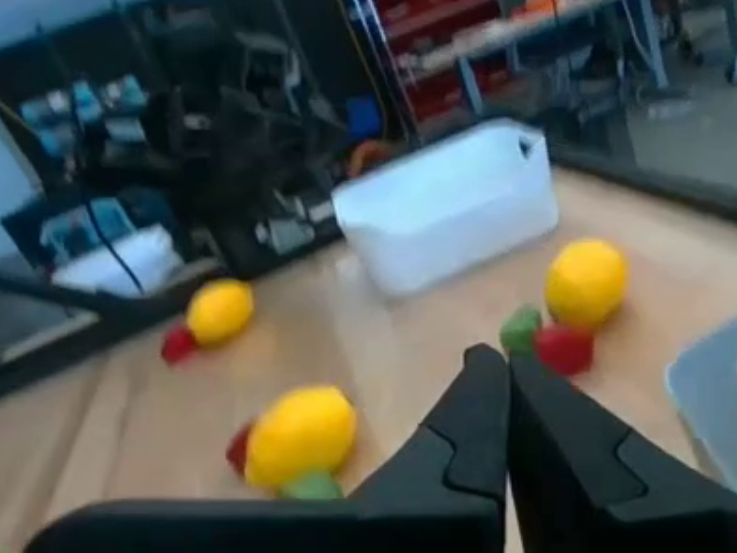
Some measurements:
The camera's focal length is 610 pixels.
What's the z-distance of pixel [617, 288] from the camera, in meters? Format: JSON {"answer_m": 0.37}
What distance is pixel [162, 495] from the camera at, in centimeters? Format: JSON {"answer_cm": 43}
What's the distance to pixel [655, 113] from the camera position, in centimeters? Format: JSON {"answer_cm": 309}
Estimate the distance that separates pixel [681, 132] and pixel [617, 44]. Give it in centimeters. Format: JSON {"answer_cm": 93}
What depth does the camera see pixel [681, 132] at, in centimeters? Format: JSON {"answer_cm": 272}
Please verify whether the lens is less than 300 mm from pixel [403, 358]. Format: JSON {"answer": false}
